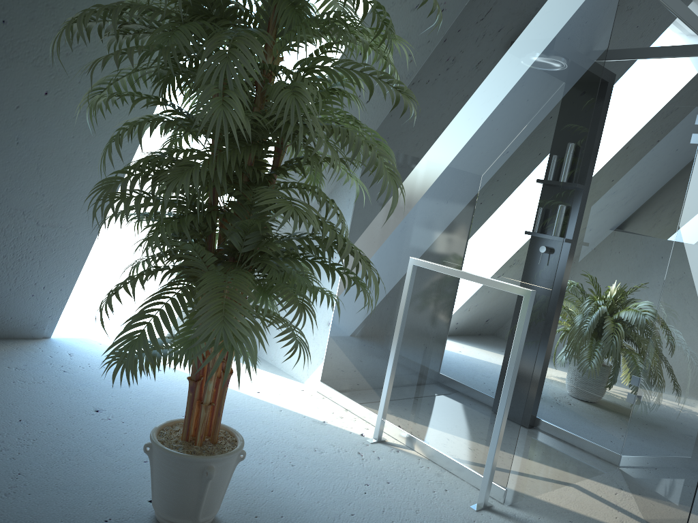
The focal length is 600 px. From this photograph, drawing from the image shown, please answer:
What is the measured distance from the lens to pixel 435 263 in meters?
2.58

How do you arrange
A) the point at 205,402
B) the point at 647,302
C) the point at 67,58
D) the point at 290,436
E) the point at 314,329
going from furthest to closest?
the point at 314,329, the point at 647,302, the point at 290,436, the point at 67,58, the point at 205,402

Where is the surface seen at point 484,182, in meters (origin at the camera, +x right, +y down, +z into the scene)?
(0.58, -0.34, 2.57)

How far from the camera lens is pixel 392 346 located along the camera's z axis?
8.94ft

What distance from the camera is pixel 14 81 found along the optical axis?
7.11 ft

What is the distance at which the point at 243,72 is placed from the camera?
4.54 ft

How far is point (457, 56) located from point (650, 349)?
1.69m

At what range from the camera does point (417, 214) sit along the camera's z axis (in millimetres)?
2848

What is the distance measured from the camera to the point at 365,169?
151cm

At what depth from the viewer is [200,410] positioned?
6.15 feet

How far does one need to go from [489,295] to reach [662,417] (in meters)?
0.90

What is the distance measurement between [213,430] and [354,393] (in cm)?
131

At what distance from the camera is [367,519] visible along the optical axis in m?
2.07

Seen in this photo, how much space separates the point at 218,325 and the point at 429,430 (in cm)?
161

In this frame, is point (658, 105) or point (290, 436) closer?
point (290, 436)

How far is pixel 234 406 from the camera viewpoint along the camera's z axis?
2851 millimetres

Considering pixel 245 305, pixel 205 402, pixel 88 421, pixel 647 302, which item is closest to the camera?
pixel 245 305

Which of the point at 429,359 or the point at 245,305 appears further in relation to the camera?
the point at 429,359

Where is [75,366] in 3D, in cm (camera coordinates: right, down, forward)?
(-135, 52, 298)

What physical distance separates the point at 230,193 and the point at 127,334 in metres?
0.48

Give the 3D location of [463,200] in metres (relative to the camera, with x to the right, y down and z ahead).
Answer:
(0.50, -0.27, 2.65)

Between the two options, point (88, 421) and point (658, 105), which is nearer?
point (88, 421)

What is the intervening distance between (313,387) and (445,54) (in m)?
1.85
